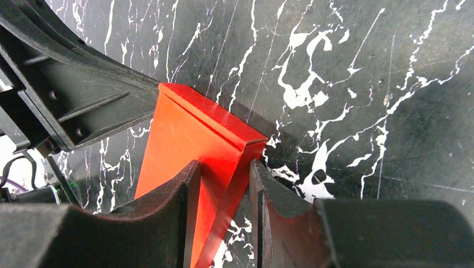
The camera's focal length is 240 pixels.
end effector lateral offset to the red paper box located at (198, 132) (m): left by 0.016
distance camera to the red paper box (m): 0.147
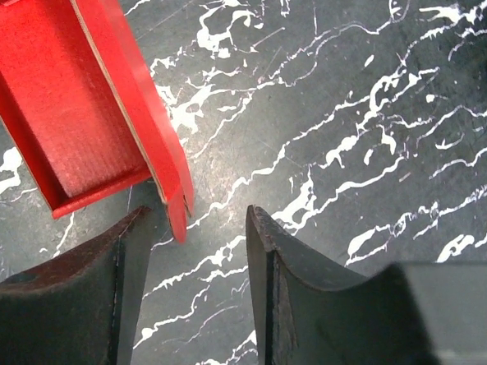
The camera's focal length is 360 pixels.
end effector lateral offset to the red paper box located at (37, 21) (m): left by 0.095
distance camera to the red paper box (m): 0.206
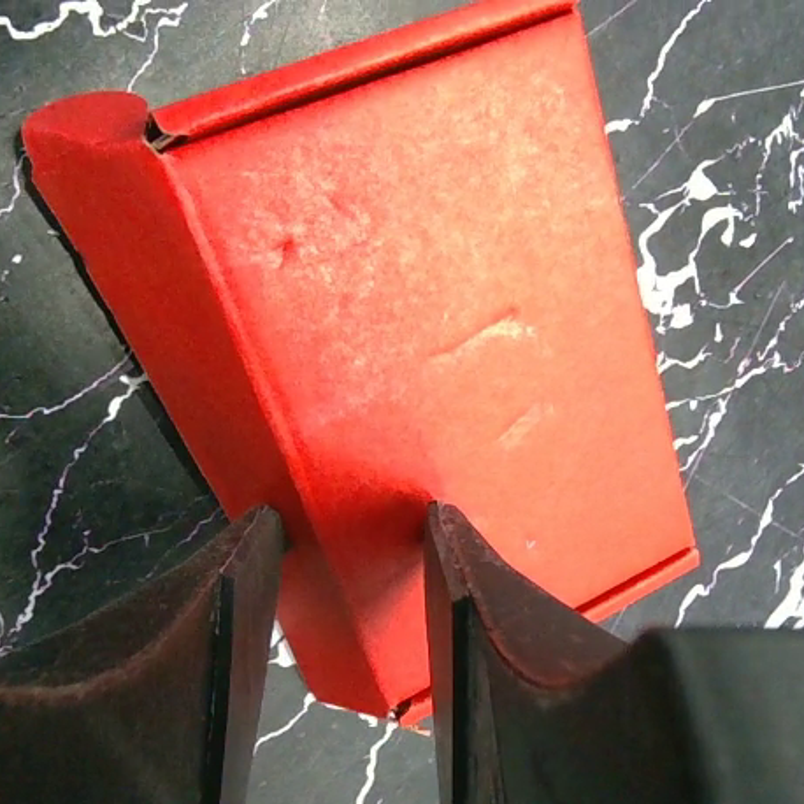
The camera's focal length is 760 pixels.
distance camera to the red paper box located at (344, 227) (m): 0.129
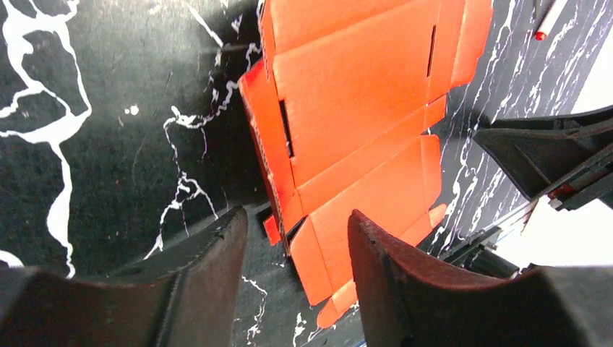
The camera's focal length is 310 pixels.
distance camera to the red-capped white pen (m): 0.307
